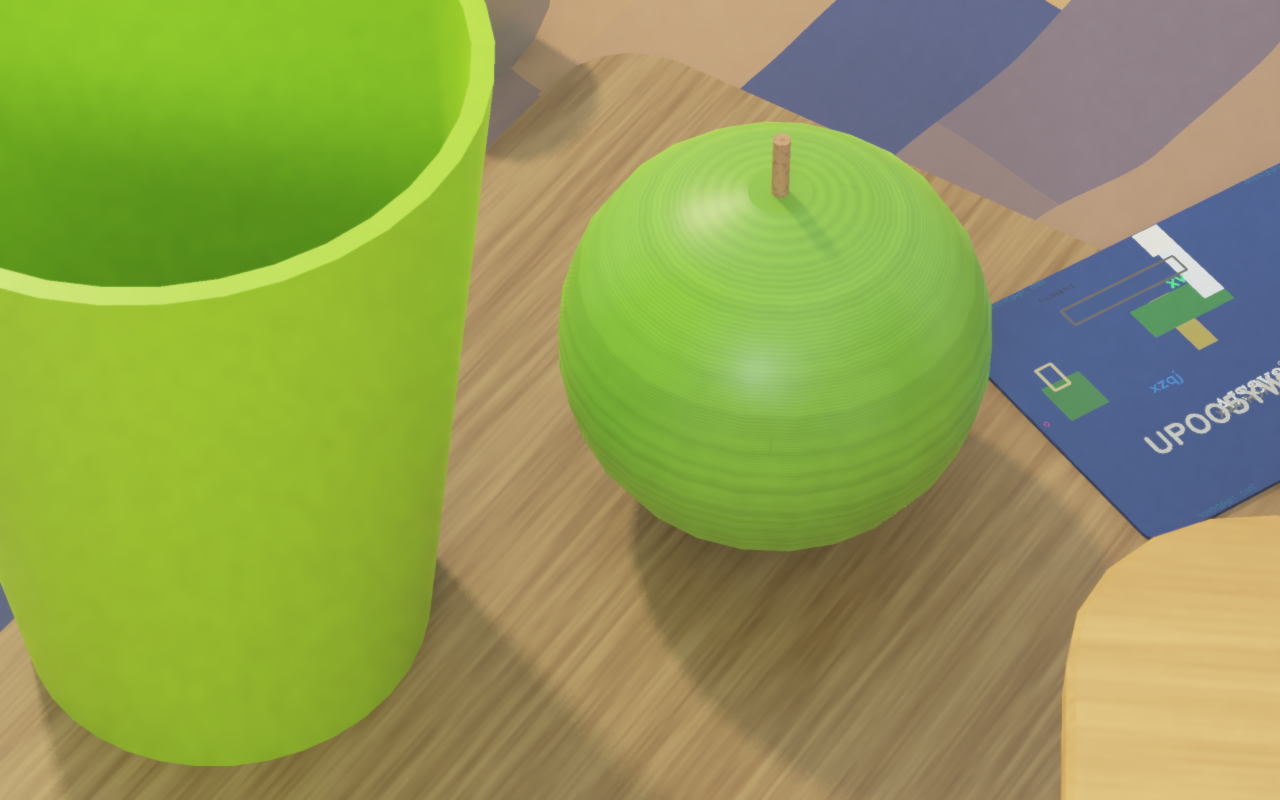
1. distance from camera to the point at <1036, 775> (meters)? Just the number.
0.527
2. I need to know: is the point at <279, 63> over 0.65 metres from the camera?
no
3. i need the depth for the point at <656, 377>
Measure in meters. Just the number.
0.519
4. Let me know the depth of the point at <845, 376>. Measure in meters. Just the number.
0.515
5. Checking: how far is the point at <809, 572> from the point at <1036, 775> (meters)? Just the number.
0.049
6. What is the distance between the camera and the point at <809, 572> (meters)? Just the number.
0.552
